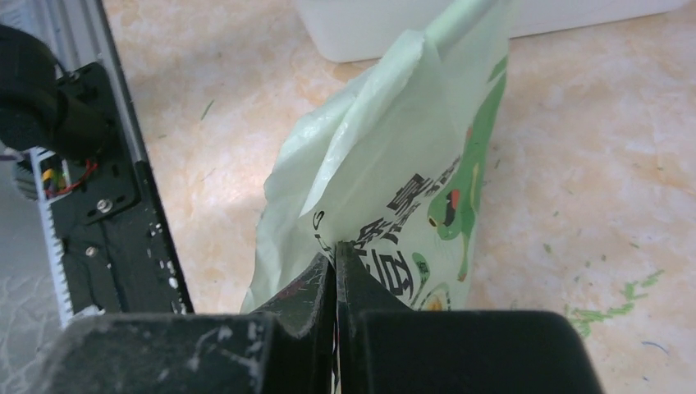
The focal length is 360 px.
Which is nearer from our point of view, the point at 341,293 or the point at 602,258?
the point at 341,293

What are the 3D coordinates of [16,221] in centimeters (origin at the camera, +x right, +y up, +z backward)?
(-37.8, -2.5, -39.9)

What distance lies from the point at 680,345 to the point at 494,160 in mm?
209

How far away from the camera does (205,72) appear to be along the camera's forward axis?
16.39 inches

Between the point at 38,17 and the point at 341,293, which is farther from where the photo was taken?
the point at 38,17

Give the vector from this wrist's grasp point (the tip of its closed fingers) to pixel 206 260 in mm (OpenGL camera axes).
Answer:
(-140, -42, -211)

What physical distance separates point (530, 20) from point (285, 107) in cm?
25.9

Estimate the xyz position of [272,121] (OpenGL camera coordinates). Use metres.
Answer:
(-0.083, 0.085, -0.387)

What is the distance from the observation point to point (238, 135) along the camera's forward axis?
389 millimetres

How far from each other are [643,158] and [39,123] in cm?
54.3

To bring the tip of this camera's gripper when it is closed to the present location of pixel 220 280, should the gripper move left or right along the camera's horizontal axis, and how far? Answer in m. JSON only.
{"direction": "left", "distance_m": 0.124}

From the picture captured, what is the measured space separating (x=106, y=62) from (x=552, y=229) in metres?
0.543

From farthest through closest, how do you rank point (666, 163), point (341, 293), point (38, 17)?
point (38, 17) > point (666, 163) > point (341, 293)

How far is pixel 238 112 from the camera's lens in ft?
1.299

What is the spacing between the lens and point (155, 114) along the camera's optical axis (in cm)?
41.2

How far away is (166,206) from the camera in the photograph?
15.01 inches

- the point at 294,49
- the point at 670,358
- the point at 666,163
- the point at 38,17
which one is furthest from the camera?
the point at 38,17

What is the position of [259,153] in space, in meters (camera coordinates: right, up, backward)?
(-0.095, 0.049, -0.380)

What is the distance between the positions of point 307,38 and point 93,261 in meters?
0.336

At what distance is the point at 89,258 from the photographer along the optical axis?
1.220 ft

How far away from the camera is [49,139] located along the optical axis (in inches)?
13.08

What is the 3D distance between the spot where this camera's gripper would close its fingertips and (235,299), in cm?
23.6

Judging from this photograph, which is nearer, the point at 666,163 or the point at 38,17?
the point at 666,163

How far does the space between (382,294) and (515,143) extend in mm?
305

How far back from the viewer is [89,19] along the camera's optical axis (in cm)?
46.2

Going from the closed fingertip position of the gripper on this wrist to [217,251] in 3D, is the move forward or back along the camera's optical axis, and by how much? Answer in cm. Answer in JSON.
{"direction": "forward", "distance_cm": 21.1}

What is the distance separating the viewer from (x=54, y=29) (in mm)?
466
